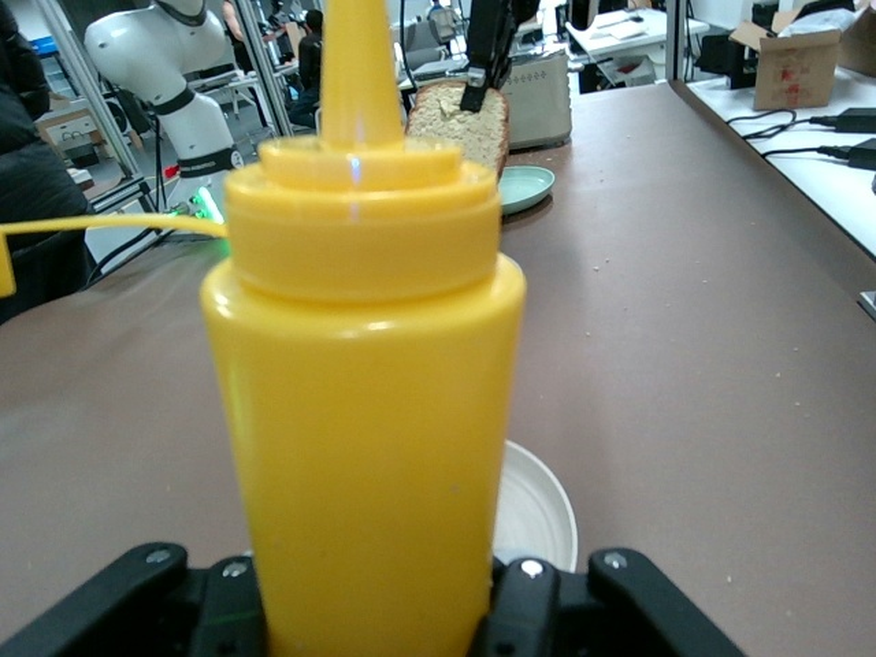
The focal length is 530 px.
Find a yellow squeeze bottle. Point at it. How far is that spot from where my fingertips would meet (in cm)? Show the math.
Where the fingertips would meet: at (406, 523), depth ≈ 16.4 cm
Yellow squeeze bottle: at (363, 304), depth ≈ 6.0 cm
Ahead = object depth - fingertip depth = 6.0 - 16.4 = -10.4 cm
Right of the fingertips ≈ 0.2 cm
Down from the fingertips ≈ -6.3 cm
Distance = sqrt(ahead^2 + right^2 + down^2) = sqrt((-10.4)^2 + 0.2^2 + (-6.3)^2) = 12.2 cm
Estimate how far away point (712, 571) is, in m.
0.314
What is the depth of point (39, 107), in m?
1.132
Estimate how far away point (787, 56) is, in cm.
100.0
